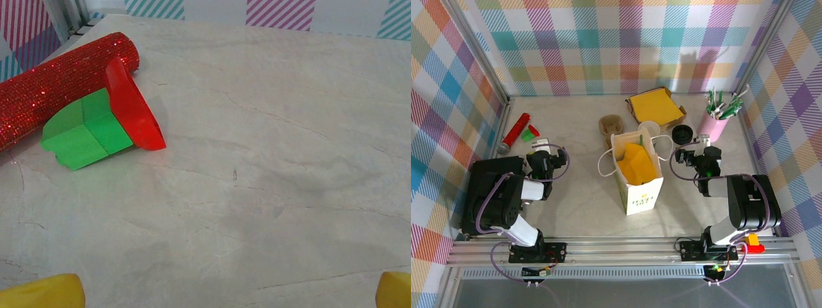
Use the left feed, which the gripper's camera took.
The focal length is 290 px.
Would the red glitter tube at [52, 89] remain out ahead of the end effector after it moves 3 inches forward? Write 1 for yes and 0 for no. 1
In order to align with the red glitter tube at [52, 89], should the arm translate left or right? Left.
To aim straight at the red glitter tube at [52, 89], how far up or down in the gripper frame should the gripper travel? Up by 1.5 inches.
